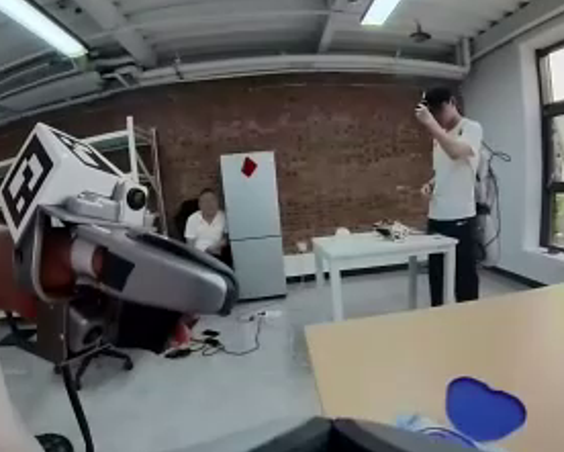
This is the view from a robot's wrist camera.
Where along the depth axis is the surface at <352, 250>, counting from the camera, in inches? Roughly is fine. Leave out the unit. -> 71
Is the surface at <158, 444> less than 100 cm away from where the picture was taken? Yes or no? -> No
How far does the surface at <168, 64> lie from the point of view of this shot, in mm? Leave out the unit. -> 3873
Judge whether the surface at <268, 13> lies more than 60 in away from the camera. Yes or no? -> Yes
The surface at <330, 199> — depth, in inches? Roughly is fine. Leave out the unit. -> 158
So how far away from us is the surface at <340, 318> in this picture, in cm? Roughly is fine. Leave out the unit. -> 185
